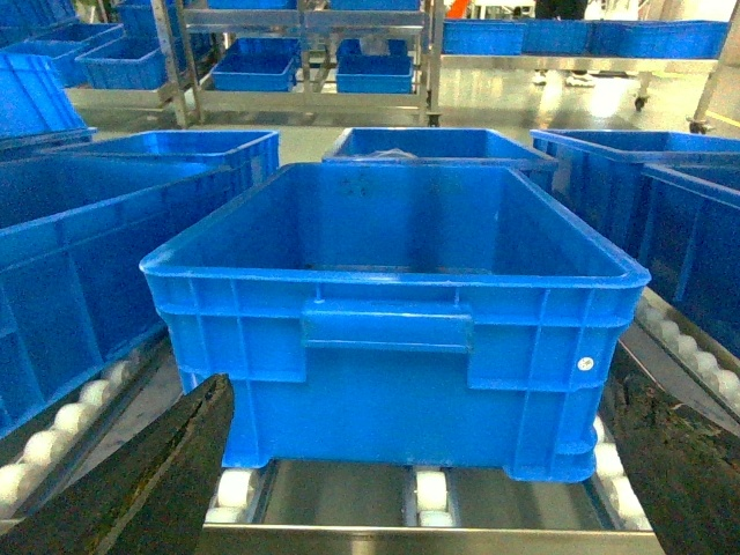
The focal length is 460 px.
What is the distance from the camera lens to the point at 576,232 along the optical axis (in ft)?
1.21

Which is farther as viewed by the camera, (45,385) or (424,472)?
(45,385)

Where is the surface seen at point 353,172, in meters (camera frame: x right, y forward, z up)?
(-0.036, 0.659, 0.164)

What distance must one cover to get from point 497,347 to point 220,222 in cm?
25.2

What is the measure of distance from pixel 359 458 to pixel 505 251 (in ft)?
1.21

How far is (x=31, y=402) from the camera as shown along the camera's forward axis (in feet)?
1.26

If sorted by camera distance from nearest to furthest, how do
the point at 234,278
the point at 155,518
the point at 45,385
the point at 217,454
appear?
the point at 155,518 < the point at 217,454 < the point at 234,278 < the point at 45,385

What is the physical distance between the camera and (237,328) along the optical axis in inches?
11.57

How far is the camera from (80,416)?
402 mm

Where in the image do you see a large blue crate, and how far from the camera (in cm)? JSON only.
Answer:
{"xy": [393, 335], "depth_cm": 27.3}

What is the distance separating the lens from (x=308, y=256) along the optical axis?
0.70m

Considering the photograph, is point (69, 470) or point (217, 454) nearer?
point (217, 454)

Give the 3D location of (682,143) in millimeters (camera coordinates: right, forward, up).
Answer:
(652, 981, 309)

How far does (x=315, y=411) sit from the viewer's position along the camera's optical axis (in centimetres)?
32.1

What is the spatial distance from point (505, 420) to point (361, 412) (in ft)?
0.33

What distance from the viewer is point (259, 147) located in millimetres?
917

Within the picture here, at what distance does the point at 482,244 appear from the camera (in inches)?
26.61

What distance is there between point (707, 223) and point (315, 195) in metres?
0.50
